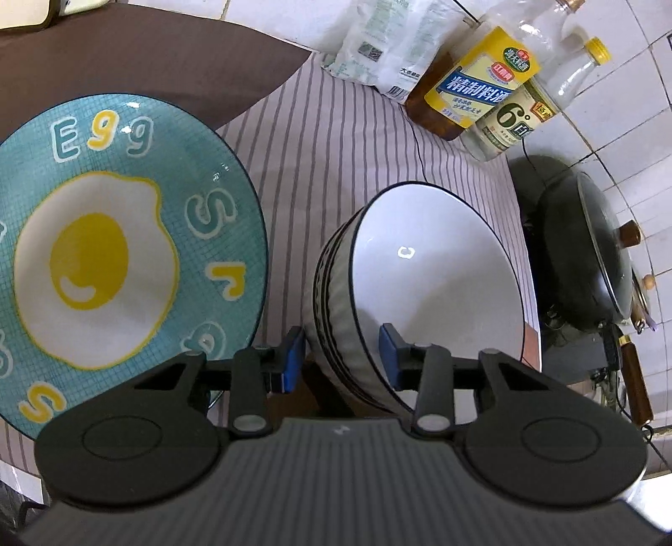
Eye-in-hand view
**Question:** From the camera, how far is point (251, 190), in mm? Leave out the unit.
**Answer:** 164

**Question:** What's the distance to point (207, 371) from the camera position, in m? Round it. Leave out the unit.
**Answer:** 0.09

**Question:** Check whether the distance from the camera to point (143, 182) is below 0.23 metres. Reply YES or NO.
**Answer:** YES

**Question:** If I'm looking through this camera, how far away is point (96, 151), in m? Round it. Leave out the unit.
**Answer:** 0.14

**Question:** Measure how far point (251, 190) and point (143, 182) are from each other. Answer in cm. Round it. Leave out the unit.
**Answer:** 7

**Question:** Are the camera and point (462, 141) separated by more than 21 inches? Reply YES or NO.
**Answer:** NO

